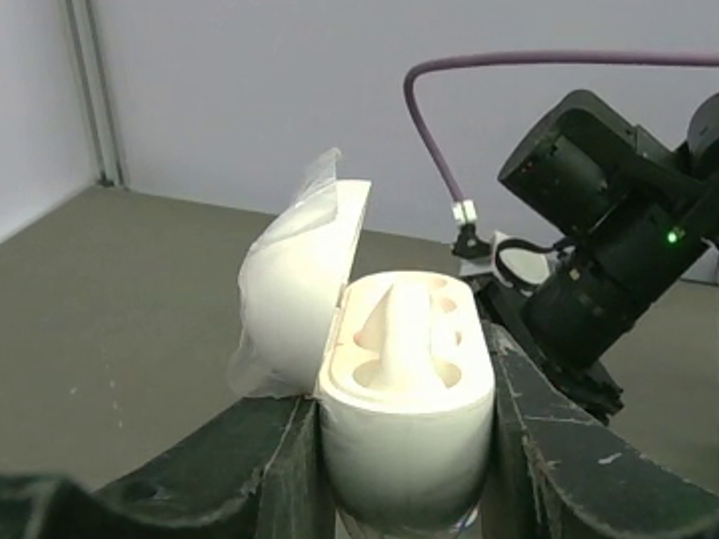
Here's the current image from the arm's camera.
Question: Has the point at 534,248 got more than 130 centimetres of space between it and the camera? Write 1 for yes and 0 for no.
Answer: 0

Question: Which is closest to the camera between the point at 570,272 and the point at 194,492?
Answer: The point at 194,492 is closer to the camera.

Question: Depth estimate for the point at 180,284, please. Answer in cm.
Answer: The point at 180,284 sits about 75.0 centimetres away.

